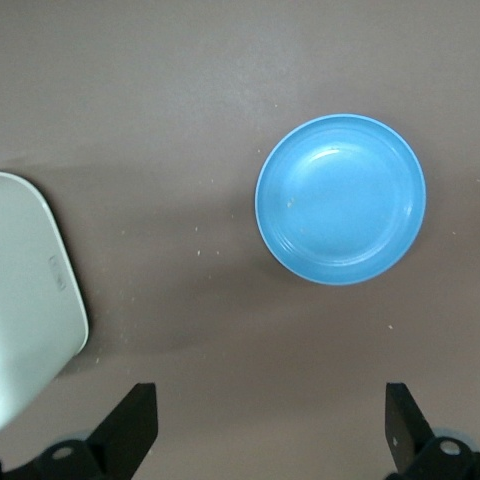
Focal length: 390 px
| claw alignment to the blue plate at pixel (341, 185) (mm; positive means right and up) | (62, 105) |
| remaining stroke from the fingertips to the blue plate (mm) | 304 |
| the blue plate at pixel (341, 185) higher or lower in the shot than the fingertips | higher |
